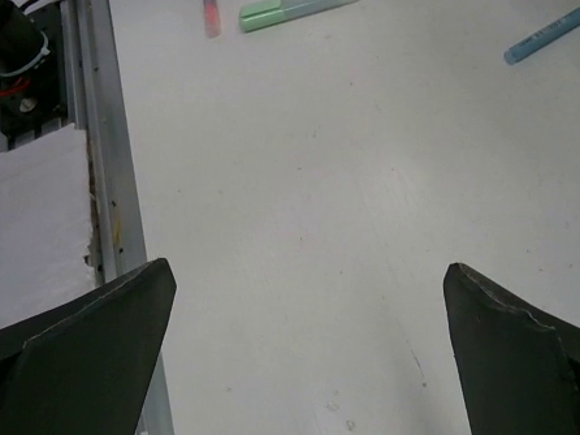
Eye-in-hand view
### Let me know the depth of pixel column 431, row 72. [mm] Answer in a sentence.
Relative to the camera, pixel column 431, row 72 sits at a depth of 402 mm.

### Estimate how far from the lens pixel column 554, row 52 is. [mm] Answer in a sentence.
The depth of pixel column 554, row 52 is 372 mm.

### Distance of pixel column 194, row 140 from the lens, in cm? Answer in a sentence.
The distance from the camera to pixel column 194, row 140 is 44.8 cm.

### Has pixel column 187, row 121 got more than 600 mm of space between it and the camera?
No

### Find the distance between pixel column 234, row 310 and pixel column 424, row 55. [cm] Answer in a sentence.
The actual distance between pixel column 234, row 310 and pixel column 424, row 55 is close to 25.4 cm.

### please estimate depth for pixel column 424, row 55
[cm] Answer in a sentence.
Pixel column 424, row 55 is at a depth of 41.2 cm.

